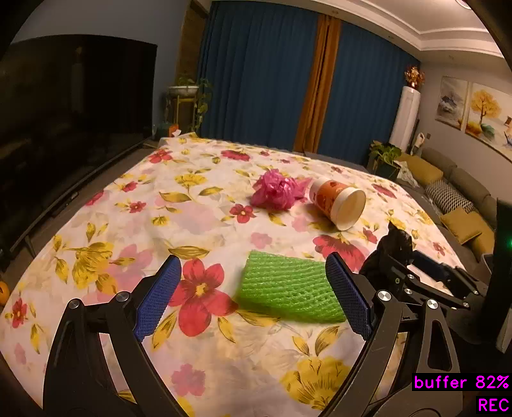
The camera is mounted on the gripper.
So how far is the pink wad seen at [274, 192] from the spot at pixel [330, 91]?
293 cm
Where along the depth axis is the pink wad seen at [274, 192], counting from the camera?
29 cm
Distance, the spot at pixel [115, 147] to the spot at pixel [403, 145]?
364 cm
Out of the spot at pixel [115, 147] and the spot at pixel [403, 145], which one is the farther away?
The spot at pixel [403, 145]
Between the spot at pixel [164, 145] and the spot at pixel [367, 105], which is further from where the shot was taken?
The spot at pixel [367, 105]
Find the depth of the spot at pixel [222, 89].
253 cm
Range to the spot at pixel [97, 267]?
16 cm
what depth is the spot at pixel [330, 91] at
241 cm
